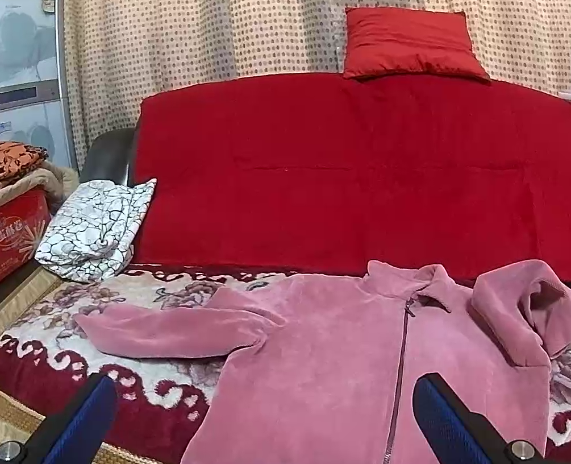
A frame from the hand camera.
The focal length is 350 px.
Give me the depth of point <32, 316>. Report lengths in inches. Just the number. 23.2
Distance from point <32, 316> to point <253, 237>? Report lengths in inches. Just the number. 21.2
point <266, 366> vs point <253, 237>, which is further away point <253, 237>
Compare the depth of point <325, 194> and point <190, 448>; which is closer to the camera? point <190, 448>
